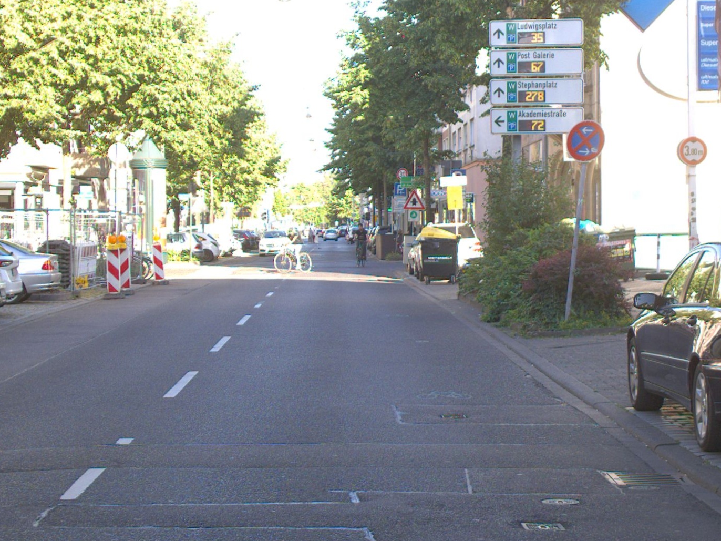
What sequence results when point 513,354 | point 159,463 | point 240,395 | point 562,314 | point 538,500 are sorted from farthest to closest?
point 562,314 → point 513,354 → point 240,395 → point 159,463 → point 538,500

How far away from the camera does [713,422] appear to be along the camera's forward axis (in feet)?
40.3

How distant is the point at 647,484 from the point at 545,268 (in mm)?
17062

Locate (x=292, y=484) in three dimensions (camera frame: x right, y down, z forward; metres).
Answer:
(-0.41, 1.28, 10.90)

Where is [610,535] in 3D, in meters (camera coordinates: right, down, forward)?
(1.27, 1.34, 9.18)

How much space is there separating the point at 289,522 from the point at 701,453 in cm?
386

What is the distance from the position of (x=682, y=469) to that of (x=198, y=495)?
3337 millimetres

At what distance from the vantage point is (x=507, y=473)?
11.4m

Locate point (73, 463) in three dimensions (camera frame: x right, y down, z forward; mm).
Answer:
(-1892, 1267, 11882)

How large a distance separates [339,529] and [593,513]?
4.85 feet

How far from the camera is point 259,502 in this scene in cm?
1013

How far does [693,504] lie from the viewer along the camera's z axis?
33.5 feet

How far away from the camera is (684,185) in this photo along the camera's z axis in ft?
154

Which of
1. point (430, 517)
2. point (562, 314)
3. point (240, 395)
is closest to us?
point (430, 517)

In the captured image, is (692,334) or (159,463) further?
(692,334)

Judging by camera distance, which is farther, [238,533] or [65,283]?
[65,283]

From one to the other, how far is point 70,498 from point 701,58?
3878cm

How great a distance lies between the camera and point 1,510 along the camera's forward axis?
387 inches

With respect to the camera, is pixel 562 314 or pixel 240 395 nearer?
pixel 240 395

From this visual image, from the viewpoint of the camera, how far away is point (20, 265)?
3167cm

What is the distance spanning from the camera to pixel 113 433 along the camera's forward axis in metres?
13.6

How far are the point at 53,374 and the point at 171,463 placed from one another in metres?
7.70

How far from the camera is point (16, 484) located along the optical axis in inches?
434
